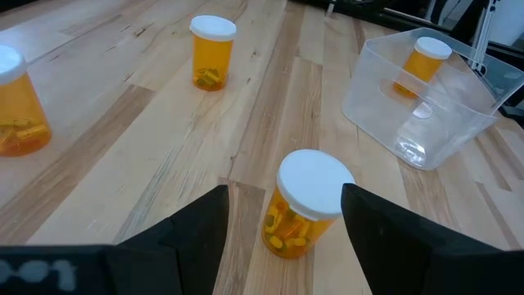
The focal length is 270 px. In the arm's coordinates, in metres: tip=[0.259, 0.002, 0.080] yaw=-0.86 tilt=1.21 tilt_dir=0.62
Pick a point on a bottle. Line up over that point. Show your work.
Bottle: at (302, 208)
Going straight down, the gripper lands at: (246, 285)
Offset right in the image ≈ 0.017 m
Offset up in the image ≈ 0.015 m
Image right, in the arm's axes = (cos(yaw), sin(yaw)) = (cos(-0.86), sin(-0.86)) = (0.652, -0.758)
Image up, in the arm's axes = (-sin(yaw), cos(yaw)) = (0.758, 0.652)
Move = offset right * image right + offset up * image up = 0.017 * (0.652, -0.758) + 0.015 * (0.758, 0.652) = (0.022, -0.003) m
Goal = tip + move = (0.259, 0.002) + (0.022, -0.003) = (0.281, -0.001) m
Length of the move = sqrt(0.022^2 + (-0.003)^2) = 0.022 m
Already lined up (within 0.02 m)? 0.022 >= 0.02, so no
